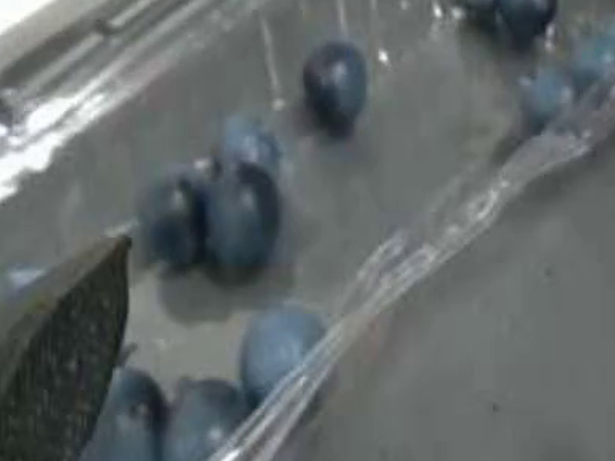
Compare the spot at pixel x=157, y=124 with the spot at pixel x=224, y=453: which one is closer to the camera?
the spot at pixel x=224, y=453
Work out how far the spot at pixel x=519, y=214 is from the spot at pixel x=38, y=247. Measure in m.
0.128 meters
Compute the depth of the spot at pixel x=527, y=182 in camera coordinates. Measure in m.
0.212 meters
How far are the spot at pixel x=273, y=271 and the spot at pixel x=527, y=182 from each other? Measure in m.
0.073 meters
The spot at pixel x=38, y=247 is how far from the camera? Measure in m.
0.211 meters
